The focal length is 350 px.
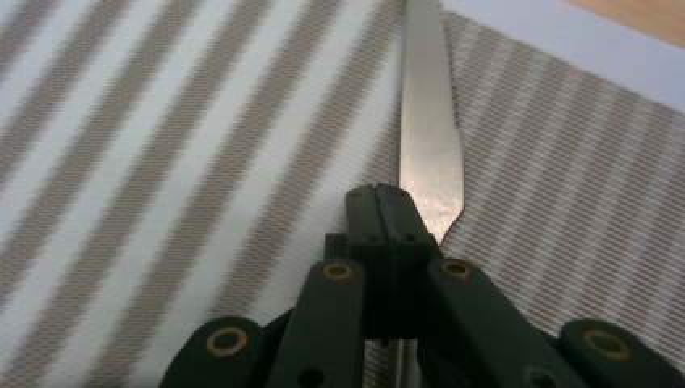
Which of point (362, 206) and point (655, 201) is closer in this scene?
point (362, 206)

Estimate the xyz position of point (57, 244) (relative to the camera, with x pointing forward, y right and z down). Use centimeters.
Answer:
(10.9, -8.9, 1.6)

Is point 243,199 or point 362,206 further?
point 243,199

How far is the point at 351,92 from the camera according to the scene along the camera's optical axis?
4.73 inches

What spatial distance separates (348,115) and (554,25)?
0.083 m

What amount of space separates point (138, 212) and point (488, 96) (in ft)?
0.400

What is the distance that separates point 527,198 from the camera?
11.5 cm

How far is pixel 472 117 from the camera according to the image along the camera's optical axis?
119 millimetres

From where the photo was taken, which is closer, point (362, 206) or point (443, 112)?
point (362, 206)

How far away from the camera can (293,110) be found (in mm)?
119

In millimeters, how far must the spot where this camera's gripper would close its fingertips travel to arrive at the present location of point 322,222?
15

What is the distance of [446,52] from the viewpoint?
12.3cm

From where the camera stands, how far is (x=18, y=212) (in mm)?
111

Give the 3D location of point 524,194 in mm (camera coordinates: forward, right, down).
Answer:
(115, 60, 0)

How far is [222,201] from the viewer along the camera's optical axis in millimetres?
113

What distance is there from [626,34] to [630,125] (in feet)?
0.116

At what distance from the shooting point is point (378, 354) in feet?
0.287

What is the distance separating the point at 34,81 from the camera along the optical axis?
0.390ft

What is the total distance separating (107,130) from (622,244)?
0.568 ft

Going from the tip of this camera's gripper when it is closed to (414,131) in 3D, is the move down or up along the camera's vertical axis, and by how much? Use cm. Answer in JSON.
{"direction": "up", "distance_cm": 2.7}

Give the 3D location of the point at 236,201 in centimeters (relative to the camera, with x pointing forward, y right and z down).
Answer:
(11.3, -3.4, 0.3)

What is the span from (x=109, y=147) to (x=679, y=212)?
18.9 cm

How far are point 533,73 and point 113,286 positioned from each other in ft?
0.510

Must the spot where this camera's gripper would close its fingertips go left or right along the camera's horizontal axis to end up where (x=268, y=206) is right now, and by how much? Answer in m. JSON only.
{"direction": "left", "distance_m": 0.032}

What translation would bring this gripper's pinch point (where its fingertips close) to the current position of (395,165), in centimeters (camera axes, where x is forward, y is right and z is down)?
(0.0, 0.8, -1.5)
